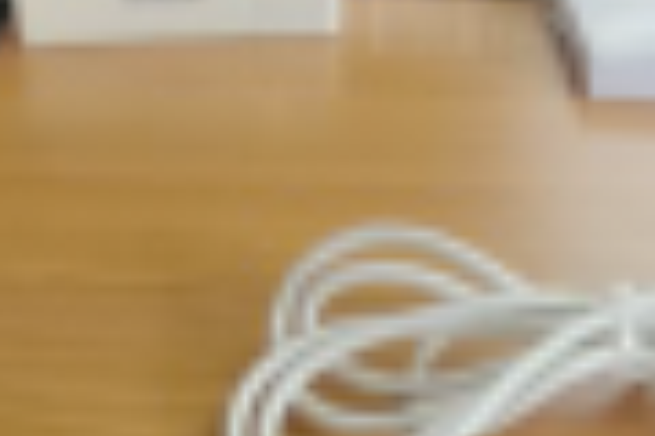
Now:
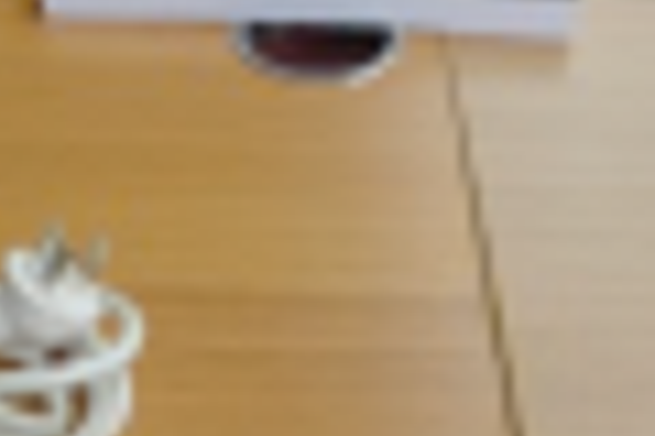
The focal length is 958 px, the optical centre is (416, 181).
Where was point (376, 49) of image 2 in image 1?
out of view
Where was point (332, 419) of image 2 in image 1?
out of view
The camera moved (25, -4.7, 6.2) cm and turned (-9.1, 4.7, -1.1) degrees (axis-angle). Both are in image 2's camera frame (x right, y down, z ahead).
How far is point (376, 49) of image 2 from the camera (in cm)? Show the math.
Match in image 1: out of view, so can't triangulate
Depth ≈ 47.7 cm
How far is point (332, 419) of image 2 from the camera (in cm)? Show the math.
Match in image 1: out of view, so can't triangulate
Depth ≈ 30.6 cm
